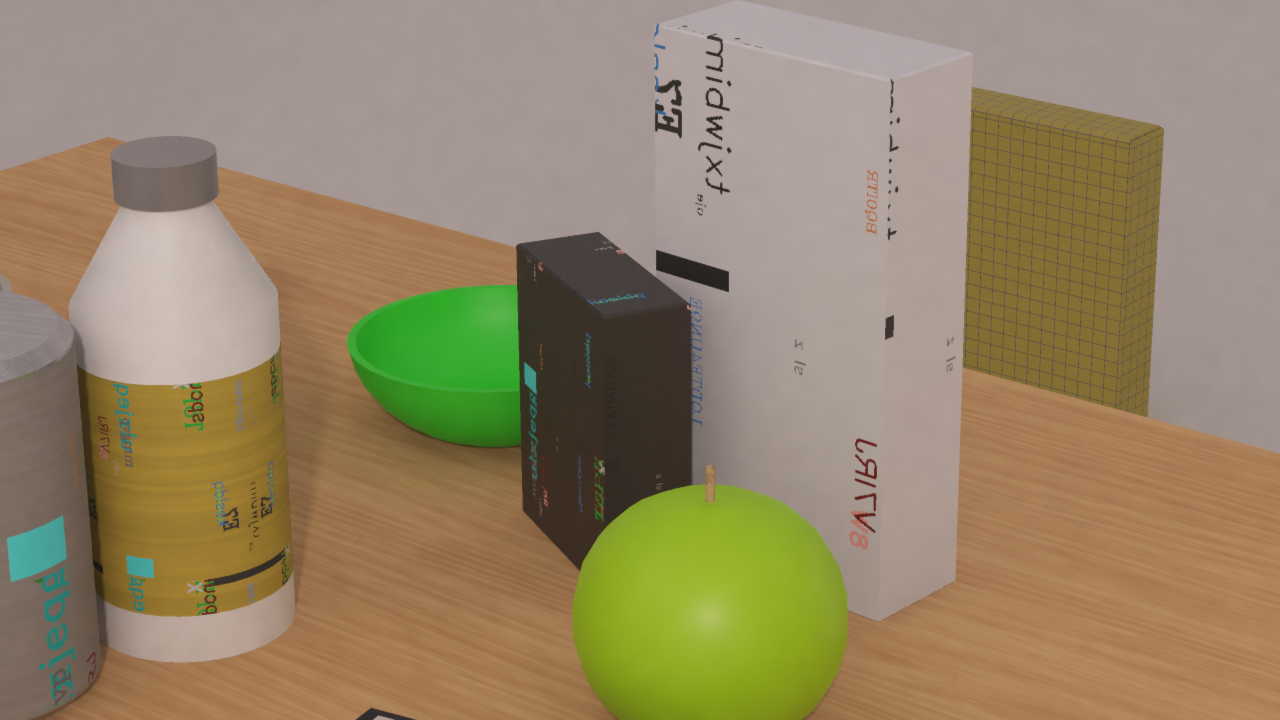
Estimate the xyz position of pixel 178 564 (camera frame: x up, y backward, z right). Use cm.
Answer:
(-5.9, -88.2, -13.4)

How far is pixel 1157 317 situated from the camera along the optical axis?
119.89 inches

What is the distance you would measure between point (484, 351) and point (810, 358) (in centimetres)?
21.8

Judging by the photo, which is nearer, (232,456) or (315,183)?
(232,456)

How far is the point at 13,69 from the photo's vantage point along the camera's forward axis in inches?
153.91

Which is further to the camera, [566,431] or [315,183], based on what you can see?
[315,183]

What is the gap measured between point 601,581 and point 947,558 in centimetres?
15.4

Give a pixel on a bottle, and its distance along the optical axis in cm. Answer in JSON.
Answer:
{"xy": [182, 418], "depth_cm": 86.6}

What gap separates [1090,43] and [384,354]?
3.016 meters

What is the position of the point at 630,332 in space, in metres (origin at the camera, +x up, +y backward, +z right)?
(0.008, -0.901, -0.003)

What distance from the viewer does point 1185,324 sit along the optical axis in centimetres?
302.7

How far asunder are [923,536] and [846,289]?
0.282ft

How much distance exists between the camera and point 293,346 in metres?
1.131

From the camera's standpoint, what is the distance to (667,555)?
811 mm

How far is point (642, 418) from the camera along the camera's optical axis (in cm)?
91.2

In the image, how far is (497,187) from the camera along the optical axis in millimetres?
3446

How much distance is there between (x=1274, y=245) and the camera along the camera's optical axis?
324.2 cm

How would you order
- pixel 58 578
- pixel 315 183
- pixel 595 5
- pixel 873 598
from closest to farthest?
pixel 58 578 < pixel 873 598 < pixel 315 183 < pixel 595 5
